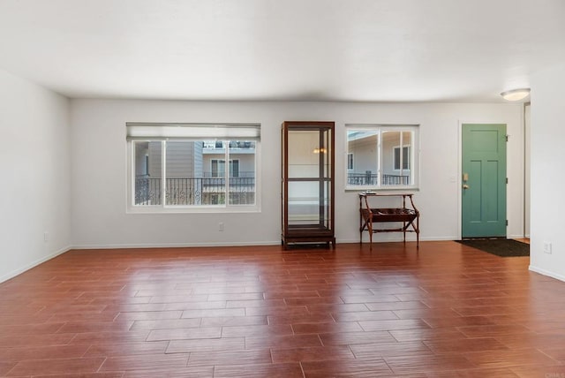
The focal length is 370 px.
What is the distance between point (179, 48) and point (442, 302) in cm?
324

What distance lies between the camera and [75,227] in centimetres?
560

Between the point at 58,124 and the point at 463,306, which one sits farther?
the point at 58,124

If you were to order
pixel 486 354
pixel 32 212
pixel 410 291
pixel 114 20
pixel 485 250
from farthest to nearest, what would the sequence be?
pixel 485 250 > pixel 32 212 > pixel 410 291 > pixel 114 20 > pixel 486 354

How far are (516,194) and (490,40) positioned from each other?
13.0 feet

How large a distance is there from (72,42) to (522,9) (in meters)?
3.54

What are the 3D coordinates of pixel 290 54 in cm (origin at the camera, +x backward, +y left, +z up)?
(-354, -7, 128)

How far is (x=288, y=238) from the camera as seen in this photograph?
18.2 ft

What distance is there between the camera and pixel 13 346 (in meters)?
2.42

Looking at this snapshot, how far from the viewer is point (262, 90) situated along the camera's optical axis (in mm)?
5043

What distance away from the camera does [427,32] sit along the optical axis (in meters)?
3.01

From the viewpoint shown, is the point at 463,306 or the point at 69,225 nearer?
the point at 463,306

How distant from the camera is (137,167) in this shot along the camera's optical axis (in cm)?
586

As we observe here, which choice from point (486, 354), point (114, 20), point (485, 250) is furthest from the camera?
point (485, 250)

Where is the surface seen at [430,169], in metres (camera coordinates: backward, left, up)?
(-6.09, -2.43, 0.33)

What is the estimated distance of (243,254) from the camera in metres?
5.19

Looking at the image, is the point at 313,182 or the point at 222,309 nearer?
the point at 222,309

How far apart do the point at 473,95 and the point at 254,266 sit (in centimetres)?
404

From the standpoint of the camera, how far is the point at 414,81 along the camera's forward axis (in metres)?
4.63

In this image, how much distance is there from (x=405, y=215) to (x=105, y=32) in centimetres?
455

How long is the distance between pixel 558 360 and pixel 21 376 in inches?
122

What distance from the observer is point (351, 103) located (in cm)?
595

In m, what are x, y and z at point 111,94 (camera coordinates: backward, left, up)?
(-5.20, 2.39, 1.33)
